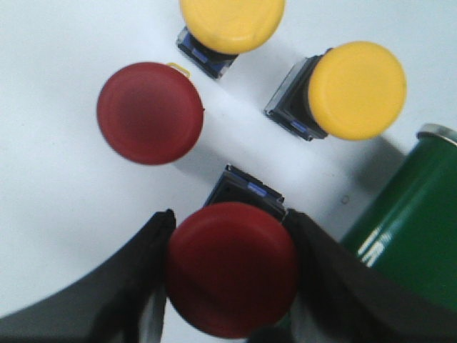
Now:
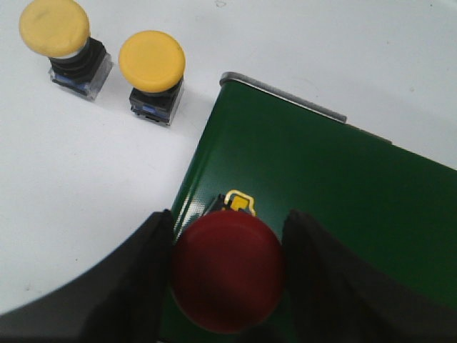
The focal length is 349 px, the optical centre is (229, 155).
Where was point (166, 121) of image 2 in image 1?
[308, 138]
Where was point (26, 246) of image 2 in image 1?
[105, 241]
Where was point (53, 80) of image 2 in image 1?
[179, 45]
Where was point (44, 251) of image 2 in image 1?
hidden
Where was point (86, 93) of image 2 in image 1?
[217, 75]
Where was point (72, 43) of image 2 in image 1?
[255, 40]
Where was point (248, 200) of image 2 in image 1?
hidden
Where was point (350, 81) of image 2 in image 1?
out of view
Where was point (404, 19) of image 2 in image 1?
out of view
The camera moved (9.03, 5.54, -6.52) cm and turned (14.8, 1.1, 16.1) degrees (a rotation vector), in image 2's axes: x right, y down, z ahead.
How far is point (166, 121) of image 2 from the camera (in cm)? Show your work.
Match in image 1: (308, 138)
Lens distortion: small
Without the rotation = (308, 138) rotated by (-14.8, -1.1, -16.1) degrees = (307, 207)
Shift in x = 307 - 166 = 141 px
Pixels from centre = 307 - 229 = 78 px
Depth = (focal length * move right - pixels from centre * move ahead) / shift = (349 * 9.03 - 78 * (-6.52)) / 141 = (3151.47 - (-508.56)) / 141 = 3660.03 / 141 = 26.0 cm
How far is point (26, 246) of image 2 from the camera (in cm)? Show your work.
Match in image 1: (105, 241)
Lens distortion: small
Without the rotation = (105, 241) rotated by (-14.8, -1.1, -16.1) degrees = (128, 383)
Shift in y = 383 - 246 = 137 px
Pixels from centre = 383 - 155 = 228 px
Depth = (focal length * move down - pixels from centre * move ahead) / shift = (349 * 5.54 - 228 * (-6.52)) / 137 = (1933.46 - (-1486.56)) / 137 = 3420.02 / 137 = 25.0 cm
